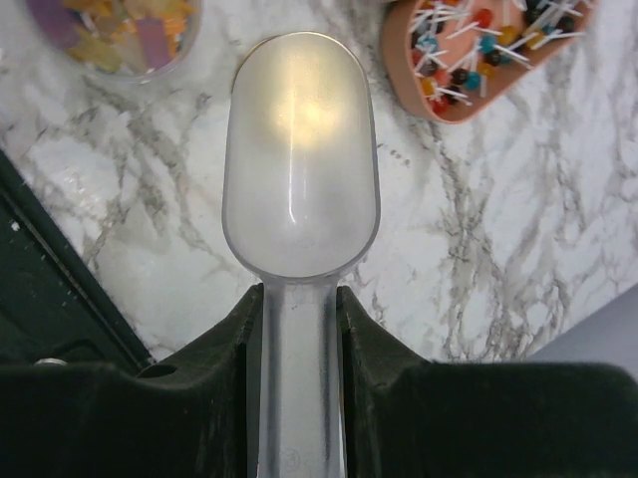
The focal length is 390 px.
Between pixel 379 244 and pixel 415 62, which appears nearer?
pixel 415 62

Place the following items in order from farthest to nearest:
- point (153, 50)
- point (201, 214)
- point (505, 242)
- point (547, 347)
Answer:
point (547, 347) > point (505, 242) > point (201, 214) > point (153, 50)

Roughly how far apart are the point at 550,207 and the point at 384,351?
47.2cm

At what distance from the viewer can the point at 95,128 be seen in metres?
0.25

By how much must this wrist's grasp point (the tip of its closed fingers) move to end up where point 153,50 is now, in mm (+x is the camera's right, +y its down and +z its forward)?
(-92, -130, 75)

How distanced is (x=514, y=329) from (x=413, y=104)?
37.6cm

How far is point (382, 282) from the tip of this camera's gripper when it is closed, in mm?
263

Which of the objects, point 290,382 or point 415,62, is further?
point 415,62

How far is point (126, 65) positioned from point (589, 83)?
45.3cm

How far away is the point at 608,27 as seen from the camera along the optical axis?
0.40m

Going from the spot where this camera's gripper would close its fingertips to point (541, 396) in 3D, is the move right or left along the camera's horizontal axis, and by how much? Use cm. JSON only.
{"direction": "right", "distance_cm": 2.3}

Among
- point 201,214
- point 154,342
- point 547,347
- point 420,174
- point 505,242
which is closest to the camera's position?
point 201,214

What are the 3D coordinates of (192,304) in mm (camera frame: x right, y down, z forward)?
(-108, 52, 325)

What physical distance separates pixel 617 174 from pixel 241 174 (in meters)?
0.56

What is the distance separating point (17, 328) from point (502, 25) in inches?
17.79

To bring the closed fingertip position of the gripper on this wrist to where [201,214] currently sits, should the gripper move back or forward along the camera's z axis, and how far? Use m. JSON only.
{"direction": "forward", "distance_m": 0.152}

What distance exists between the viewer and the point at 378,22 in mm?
300

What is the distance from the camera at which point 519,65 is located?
33.0 cm

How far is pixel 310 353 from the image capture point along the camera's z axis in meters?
0.12

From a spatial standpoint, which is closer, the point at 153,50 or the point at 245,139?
the point at 245,139

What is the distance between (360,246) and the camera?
13.2 centimetres

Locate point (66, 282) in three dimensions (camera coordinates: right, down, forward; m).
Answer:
(-0.185, 0.029, 0.279)

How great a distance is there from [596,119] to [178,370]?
0.53 m

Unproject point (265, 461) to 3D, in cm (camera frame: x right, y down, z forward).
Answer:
(-1.6, 6.2, 10.9)

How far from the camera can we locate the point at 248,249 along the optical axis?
0.13 m

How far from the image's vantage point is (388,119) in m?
0.34

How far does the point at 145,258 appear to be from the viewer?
0.969ft
